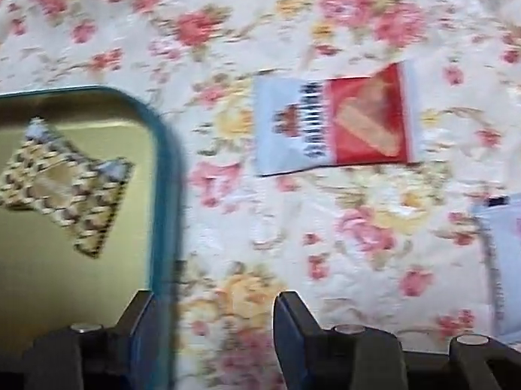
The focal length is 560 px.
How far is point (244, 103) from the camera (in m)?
0.278
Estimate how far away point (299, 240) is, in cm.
25.3
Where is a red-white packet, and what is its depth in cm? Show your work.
Pixel: (332, 126)
Edges: (253, 125), (417, 112)
Size in the image = √((417 − 253)² + (125 − 112)²) = 165 px
Physical size ≈ 7.8 cm
Depth = focal length × physical size / size in the image = 560 × 7.8 / 165 = 26.5 cm
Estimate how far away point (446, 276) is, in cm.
22.9
